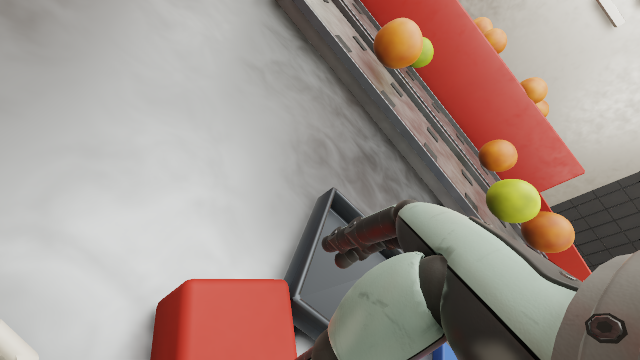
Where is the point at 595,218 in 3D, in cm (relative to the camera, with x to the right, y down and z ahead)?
(261.9, 36.6, 258.3)

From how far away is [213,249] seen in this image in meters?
0.213

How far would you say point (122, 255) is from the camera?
17.1 centimetres

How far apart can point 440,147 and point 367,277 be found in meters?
0.827

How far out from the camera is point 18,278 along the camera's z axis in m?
0.137

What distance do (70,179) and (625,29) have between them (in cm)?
319.5

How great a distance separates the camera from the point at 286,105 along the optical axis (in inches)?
15.89

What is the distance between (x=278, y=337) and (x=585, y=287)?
0.505ft

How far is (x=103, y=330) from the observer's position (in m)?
0.148

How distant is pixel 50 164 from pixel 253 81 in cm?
25.4

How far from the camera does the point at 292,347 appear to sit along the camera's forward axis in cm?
16.2

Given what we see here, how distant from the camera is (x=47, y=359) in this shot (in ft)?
0.426

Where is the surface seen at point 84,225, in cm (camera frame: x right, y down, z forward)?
(-14.4, 2.8, 16.6)

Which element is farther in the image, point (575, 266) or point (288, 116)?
point (575, 266)

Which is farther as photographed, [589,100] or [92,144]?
[589,100]

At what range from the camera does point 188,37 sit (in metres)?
0.330

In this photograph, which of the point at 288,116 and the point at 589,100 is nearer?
the point at 288,116

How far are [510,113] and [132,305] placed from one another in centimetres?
137.7

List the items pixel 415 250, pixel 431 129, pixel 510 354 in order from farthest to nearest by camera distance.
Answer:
pixel 431 129 → pixel 415 250 → pixel 510 354

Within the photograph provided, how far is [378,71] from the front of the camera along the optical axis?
0.783m

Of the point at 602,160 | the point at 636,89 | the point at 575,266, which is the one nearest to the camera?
the point at 575,266

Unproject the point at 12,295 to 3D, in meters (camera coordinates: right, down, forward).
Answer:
(-0.150, 0.056, 0.133)

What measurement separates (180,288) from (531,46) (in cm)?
297.7
